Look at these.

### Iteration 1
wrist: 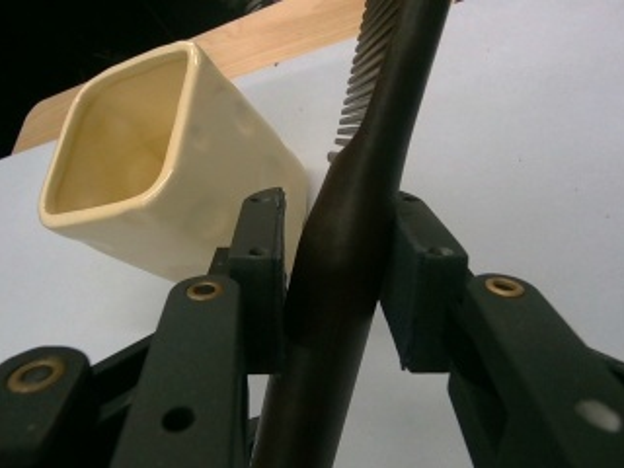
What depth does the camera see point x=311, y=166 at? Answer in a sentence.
Point x=311, y=166 sits about 26.9 cm away.

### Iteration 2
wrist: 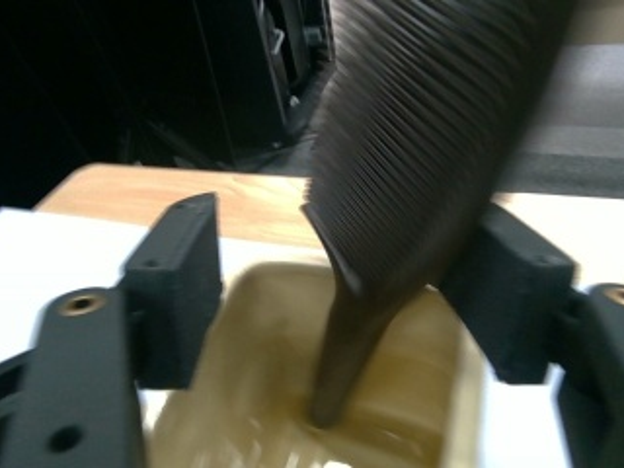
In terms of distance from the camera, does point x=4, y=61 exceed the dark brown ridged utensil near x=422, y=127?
Yes
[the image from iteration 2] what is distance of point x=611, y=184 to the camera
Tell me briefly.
Approximately 121.8 cm.
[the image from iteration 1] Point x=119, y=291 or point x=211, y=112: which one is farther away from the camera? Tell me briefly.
point x=119, y=291
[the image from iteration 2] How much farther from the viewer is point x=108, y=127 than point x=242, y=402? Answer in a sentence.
Point x=108, y=127 sits 110.5 cm further back.
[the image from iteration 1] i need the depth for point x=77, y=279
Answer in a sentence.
The depth is 32.7 cm.
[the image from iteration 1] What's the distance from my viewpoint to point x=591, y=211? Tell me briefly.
Around 18.9 cm.
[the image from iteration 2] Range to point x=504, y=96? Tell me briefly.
6.8 cm from the camera.
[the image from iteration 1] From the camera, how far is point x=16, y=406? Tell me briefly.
Approximately 5.2 cm.
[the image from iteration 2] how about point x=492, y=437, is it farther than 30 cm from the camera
No
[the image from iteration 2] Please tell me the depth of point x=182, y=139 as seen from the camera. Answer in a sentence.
It's about 136.1 cm away.
